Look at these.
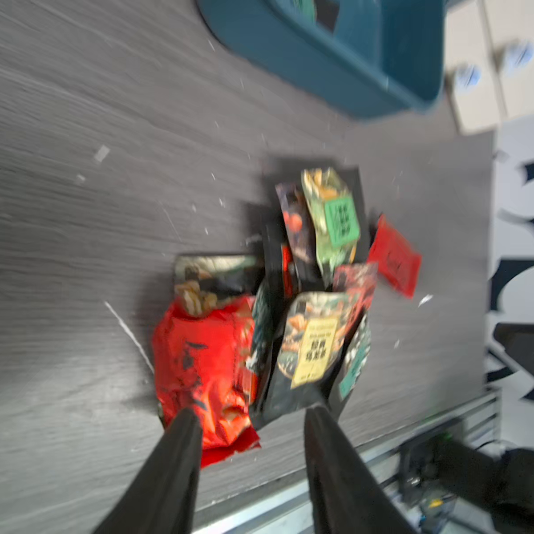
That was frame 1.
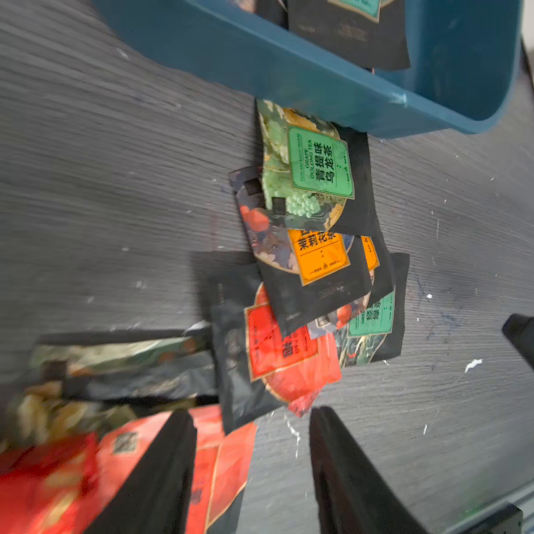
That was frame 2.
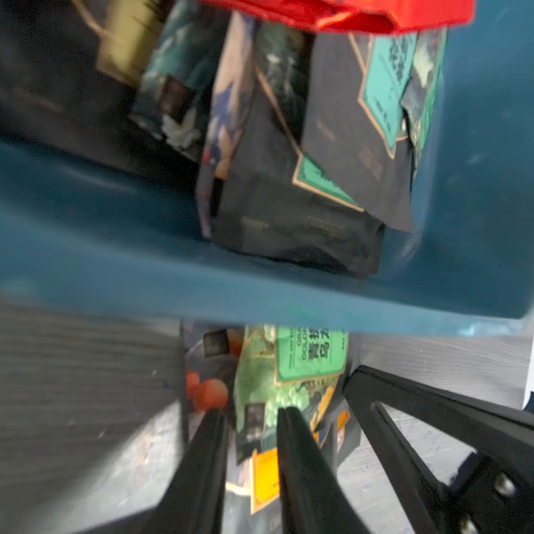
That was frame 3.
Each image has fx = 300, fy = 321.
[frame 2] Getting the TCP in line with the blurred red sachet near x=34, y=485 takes 6.9 cm left and 1.8 cm down.
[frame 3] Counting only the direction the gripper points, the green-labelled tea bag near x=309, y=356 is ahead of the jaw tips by 2.8 cm.
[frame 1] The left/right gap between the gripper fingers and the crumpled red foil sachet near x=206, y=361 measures 1.9 cm left.
